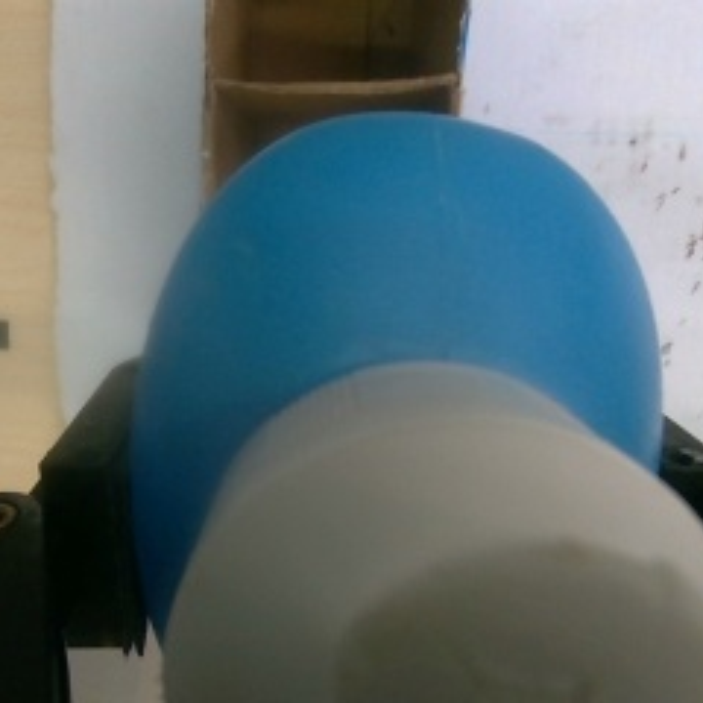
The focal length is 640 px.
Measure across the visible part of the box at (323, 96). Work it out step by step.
True size ≈ 9.7 cm
Edge pixels: (206, 96), (458, 96)
Size in the image = 458 - 206 = 252 px
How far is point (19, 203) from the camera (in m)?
0.429
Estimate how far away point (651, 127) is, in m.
0.393
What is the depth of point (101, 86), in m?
0.403
